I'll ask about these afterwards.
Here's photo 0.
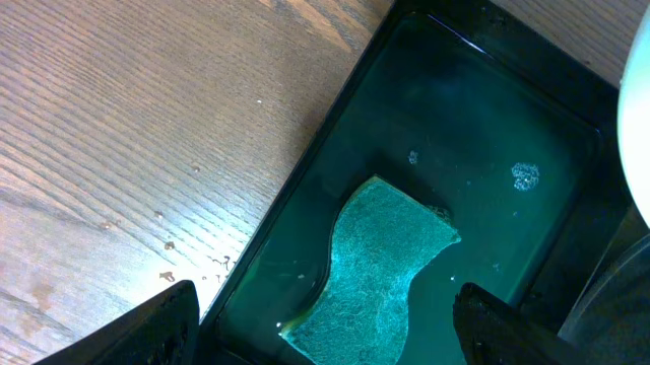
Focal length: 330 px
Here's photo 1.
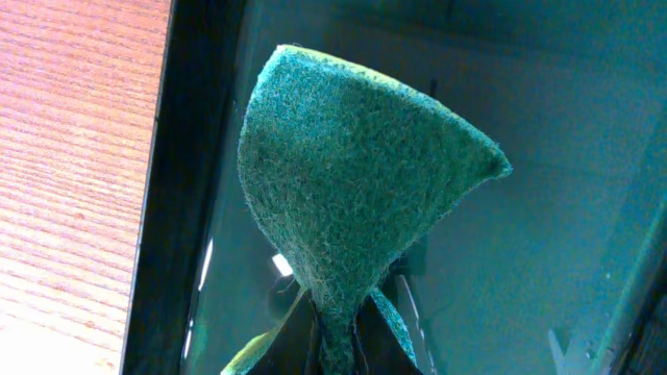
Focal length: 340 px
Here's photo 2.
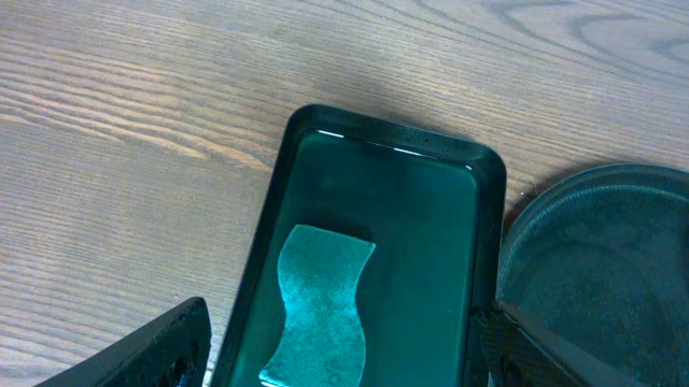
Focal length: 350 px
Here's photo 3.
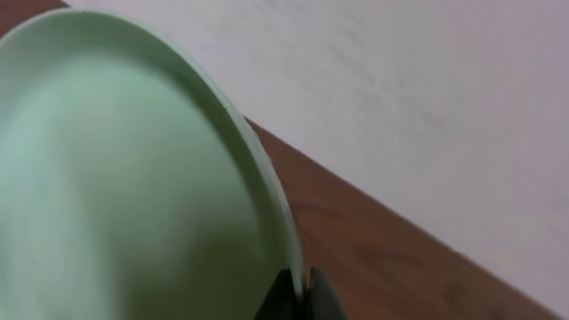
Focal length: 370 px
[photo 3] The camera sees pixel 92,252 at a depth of 5.2 inches.
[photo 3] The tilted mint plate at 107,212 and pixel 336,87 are 12.8 inches apart.
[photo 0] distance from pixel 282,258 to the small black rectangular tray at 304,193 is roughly 1.8 inches
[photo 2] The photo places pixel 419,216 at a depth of 12.4 inches.
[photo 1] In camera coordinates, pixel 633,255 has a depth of 5.2 inches.
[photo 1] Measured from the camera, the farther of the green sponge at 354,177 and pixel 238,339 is pixel 238,339.
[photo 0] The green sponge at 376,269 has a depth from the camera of 7.8 inches.
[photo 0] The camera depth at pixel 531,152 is 9.2 inches.
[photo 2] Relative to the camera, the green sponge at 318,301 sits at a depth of 10.2 inches.
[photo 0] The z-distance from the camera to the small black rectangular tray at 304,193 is 8.7 inches.
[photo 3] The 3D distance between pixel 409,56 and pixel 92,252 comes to 13.6 inches.
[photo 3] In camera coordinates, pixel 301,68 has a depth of 16.2 inches.
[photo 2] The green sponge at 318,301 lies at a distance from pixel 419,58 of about 10.6 inches.
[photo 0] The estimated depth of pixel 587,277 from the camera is 7.9 inches.
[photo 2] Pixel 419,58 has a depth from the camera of 14.6 inches.
